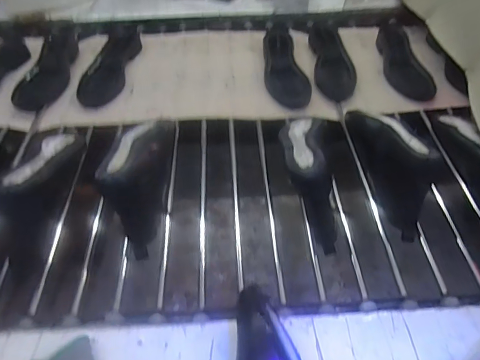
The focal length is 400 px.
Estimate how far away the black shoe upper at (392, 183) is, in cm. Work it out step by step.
Opposite edges: (357, 110), (411, 242)
True size ≈ 24.8 cm
Apparent size = √((411 − 357)² + (242 − 110)²) = 143 px
Depth = focal length × true size ÷ apparent size = 400 × 24.8 ÷ 143 = 69.4 cm
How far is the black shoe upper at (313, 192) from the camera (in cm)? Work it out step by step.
Opposite edges: (308, 118), (325, 255)
True size ≈ 22.9 cm
Apparent size = √((325 − 308)² + (255 − 118)²) = 138 px
Depth = focal length × true size ÷ apparent size = 400 × 22.9 ÷ 138 = 66.4 cm
